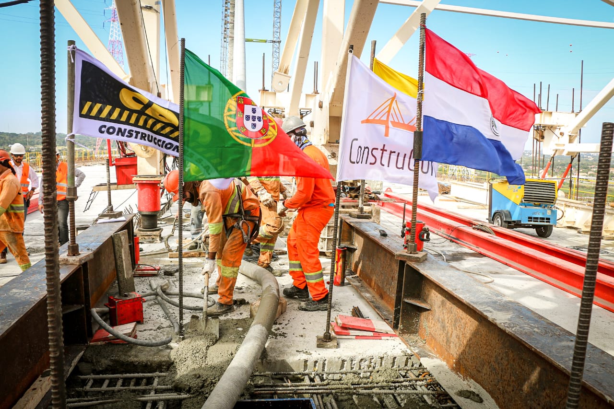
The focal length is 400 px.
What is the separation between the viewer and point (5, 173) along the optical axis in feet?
19.7

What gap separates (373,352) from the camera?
3.98 meters

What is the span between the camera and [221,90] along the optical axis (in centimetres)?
384

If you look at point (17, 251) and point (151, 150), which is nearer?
point (17, 251)

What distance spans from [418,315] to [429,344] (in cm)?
33

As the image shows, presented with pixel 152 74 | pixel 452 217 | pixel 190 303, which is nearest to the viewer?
pixel 190 303

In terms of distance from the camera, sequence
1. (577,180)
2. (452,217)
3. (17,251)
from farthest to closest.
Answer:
(577,180)
(452,217)
(17,251)

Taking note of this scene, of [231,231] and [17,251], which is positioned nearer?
[231,231]

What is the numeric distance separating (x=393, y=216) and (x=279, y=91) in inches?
248

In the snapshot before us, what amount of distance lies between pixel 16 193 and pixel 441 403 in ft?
20.8

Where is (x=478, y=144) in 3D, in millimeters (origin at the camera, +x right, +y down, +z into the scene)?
(1812, -635, 4238)

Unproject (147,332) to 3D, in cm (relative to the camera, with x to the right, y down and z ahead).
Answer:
(-170, 137, 429)

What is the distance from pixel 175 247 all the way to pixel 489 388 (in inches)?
251

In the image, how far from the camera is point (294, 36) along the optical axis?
13.6m

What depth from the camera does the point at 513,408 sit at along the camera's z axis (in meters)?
2.85

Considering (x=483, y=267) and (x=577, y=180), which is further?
(x=577, y=180)

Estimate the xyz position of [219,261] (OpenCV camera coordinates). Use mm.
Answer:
(-1079, 702, 4957)

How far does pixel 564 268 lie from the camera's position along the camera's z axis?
6.26m

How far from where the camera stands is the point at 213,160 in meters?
3.81

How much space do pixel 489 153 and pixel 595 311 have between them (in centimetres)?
338

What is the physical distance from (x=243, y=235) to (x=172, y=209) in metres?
10.1

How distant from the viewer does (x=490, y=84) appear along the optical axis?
176 inches

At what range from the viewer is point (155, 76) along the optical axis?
7.98 m
